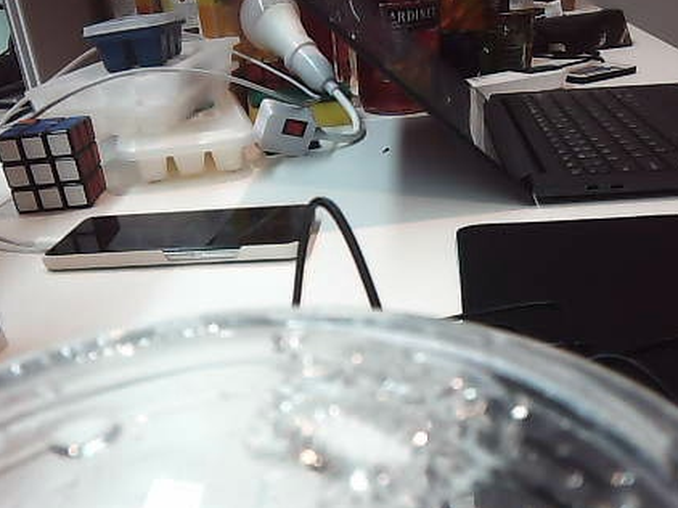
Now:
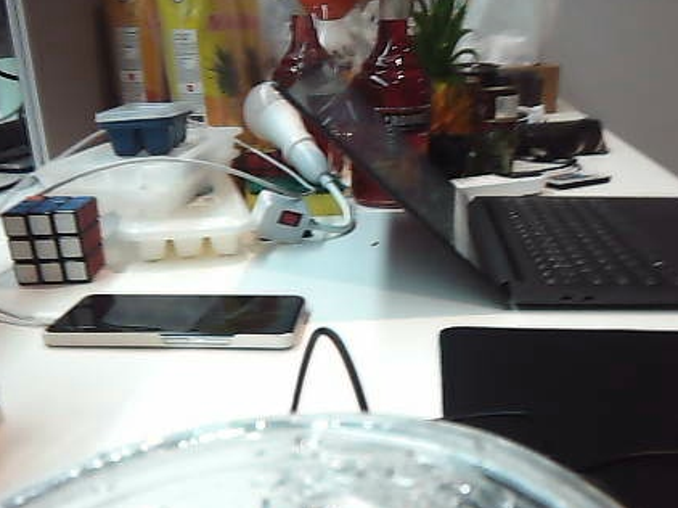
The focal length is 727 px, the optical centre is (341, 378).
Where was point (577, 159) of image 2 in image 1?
[599, 53]
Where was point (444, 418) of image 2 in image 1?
[459, 316]
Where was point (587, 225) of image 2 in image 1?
[612, 115]
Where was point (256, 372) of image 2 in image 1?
[264, 283]
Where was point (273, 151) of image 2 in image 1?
[274, 61]
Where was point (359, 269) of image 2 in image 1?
[370, 176]
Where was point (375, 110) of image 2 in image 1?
[379, 6]
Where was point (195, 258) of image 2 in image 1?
[198, 176]
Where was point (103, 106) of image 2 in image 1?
[92, 22]
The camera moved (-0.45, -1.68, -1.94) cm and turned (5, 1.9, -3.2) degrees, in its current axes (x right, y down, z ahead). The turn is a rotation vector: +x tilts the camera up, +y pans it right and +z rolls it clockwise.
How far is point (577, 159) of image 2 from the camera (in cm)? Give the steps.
Same point in image 1: (599, 53)
Lens distortion: small
Corrected for the turn = (599, 53) rotated by (-5, -1.9, 3.2) degrees = (579, 143)
Disparity in y = 143 - 159 = -16 px
Pixels from centre = 143 - 378 = -235 px
Depth = (focal length * move down - pixels from centre * move ahead) / disparity = (727 * (-1.68) - (-235) * (-1.94)) / (-16) = (-1221.36 - 455.9) / (-16) = -1677.26 / (-16) = 104.8 cm
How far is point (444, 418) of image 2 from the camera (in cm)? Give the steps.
Same point in image 1: (459, 316)
Lens distortion: small
Corrected for the turn = (459, 316) rotated by (-5, -1.9, 3.2) degrees = (436, 386)
Disparity in y = 386 - 418 = -32 px
Pixels from centre = 386 - 378 = 8 px
Depth = (focal length * move down - pixels from centre * move ahead) / disparity = (727 * (-1.68) - 8 * (-1.94)) / (-32) = (-1221.36 - (-15.52)) / (-32) = -1205.84 / (-32) = 37.7 cm
